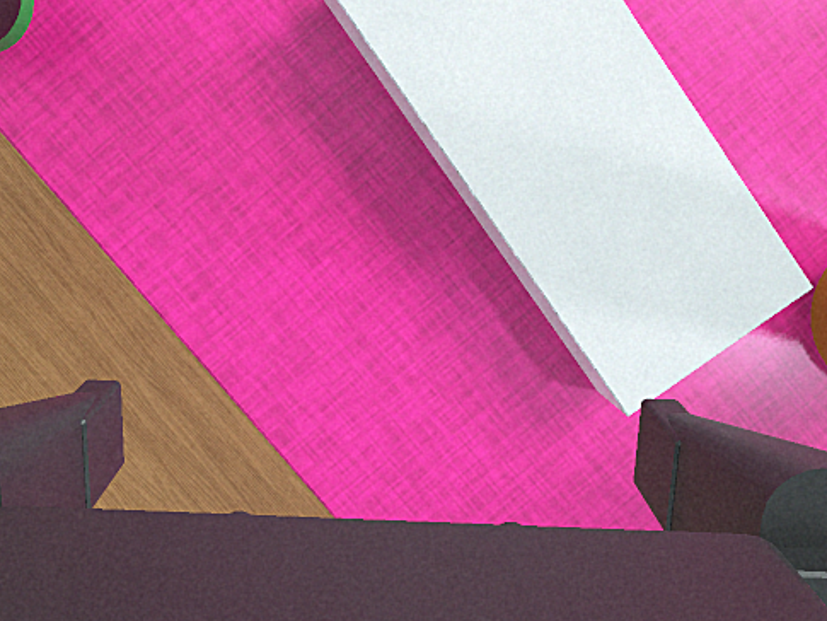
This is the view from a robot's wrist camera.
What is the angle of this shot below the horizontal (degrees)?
79°.
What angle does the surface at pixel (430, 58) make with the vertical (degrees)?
90°.
